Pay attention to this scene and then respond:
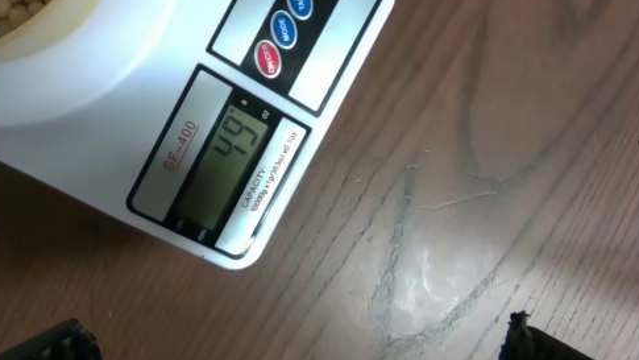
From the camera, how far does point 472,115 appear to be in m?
0.224

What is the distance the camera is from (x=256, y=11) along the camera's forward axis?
18.3 cm

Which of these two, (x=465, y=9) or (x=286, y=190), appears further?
(x=465, y=9)

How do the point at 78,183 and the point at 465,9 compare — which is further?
the point at 465,9

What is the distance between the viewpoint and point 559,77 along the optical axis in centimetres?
23.1

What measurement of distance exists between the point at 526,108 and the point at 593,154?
0.154 feet

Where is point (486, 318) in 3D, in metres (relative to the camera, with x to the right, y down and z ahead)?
(0.089, 0.074, 0.229)

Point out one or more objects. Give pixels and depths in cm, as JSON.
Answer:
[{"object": "scale display", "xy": [223, 160], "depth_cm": 18.5}]

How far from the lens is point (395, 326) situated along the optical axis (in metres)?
0.221

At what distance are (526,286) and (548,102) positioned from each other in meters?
0.099

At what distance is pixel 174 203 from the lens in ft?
0.592

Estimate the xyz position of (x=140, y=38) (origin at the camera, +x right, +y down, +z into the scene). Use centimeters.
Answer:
(-6.8, -5.3, 16.0)

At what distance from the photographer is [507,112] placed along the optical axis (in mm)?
227

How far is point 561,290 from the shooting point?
0.773 ft

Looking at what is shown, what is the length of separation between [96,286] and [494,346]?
0.678 feet

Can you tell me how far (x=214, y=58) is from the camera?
180mm

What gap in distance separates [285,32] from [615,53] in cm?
18.0

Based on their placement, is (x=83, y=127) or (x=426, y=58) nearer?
(x=83, y=127)
